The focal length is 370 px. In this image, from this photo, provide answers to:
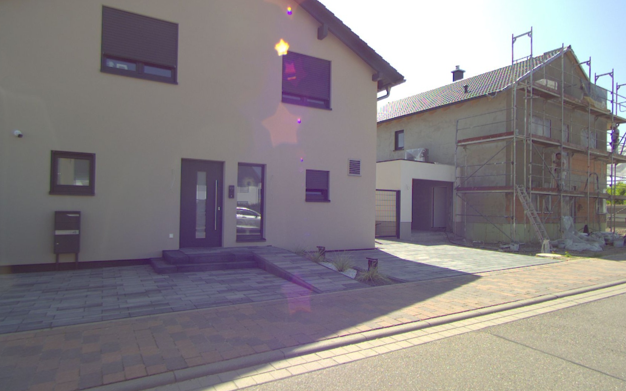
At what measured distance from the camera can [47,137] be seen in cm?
746

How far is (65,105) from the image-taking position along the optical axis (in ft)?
25.0

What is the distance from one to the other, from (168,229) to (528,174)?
50.7ft

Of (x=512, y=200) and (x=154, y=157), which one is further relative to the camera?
(x=512, y=200)

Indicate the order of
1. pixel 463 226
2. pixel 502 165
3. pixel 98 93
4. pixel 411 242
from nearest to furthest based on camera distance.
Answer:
pixel 98 93 < pixel 411 242 < pixel 502 165 < pixel 463 226

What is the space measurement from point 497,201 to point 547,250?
15.5ft

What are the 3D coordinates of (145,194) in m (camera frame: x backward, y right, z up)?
(-8.37, -3.82, 0.02)

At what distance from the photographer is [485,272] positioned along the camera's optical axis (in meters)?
7.68

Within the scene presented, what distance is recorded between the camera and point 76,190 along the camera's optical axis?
7838 mm

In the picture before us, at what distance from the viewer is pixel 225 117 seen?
9328mm

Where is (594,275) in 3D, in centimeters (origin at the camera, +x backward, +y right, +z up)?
(-761, 567, -156)

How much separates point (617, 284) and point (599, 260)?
9.40 feet

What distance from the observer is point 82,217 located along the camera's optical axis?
776 centimetres

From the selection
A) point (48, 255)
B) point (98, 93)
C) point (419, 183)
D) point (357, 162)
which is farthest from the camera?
point (419, 183)

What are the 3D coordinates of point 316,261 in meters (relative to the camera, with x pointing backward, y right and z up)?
(-8.72, 0.09, -1.48)

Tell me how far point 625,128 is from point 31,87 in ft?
84.7

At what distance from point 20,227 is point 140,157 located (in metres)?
2.63

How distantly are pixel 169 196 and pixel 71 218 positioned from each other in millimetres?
2010

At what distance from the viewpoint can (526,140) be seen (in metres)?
14.6

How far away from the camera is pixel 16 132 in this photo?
716cm

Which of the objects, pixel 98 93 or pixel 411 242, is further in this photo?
pixel 411 242

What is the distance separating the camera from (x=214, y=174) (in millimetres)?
9291
